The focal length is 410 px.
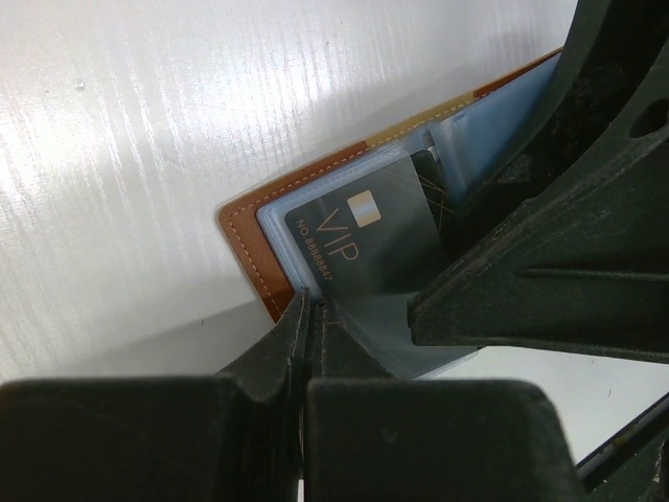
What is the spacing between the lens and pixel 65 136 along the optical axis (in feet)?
0.377

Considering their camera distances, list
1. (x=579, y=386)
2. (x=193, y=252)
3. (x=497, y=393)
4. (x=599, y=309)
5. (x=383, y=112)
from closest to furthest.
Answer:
(x=497, y=393), (x=599, y=309), (x=193, y=252), (x=383, y=112), (x=579, y=386)

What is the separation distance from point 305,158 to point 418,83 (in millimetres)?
59

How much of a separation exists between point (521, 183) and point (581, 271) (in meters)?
0.044

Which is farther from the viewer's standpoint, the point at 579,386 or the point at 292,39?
the point at 579,386

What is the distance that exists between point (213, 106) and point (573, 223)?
0.366 feet

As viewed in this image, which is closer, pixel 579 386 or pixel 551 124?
pixel 551 124

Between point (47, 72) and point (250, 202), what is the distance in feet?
0.217

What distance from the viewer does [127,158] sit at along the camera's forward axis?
0.403ft

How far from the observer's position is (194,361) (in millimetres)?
141

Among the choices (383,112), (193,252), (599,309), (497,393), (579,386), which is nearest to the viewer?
(497,393)

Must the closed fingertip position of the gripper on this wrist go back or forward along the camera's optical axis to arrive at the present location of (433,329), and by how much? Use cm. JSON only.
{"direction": "back", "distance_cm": 2.7}

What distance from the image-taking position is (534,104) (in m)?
0.143

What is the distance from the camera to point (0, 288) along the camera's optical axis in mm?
113

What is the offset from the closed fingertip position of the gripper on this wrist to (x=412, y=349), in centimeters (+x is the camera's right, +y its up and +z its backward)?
(3.6, -1.9, -1.5)

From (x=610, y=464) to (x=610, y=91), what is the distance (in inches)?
11.10

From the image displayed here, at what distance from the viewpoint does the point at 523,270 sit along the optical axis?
4.38 inches

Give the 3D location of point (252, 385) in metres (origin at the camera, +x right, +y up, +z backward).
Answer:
(-0.015, -0.023, -0.072)

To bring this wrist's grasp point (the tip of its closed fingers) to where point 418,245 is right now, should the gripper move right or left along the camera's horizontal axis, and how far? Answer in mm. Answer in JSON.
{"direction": "right", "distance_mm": 37}

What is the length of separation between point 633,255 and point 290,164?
0.108 meters

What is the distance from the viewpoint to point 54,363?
0.400 ft

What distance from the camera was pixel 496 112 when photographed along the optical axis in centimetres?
14.4

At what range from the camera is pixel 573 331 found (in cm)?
11.6

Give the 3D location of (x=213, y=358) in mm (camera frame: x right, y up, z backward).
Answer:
(-44, -36, -144)

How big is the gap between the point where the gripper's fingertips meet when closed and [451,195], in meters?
0.064

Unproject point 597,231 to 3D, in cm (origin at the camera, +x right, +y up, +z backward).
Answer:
(6.7, 0.6, -10.4)
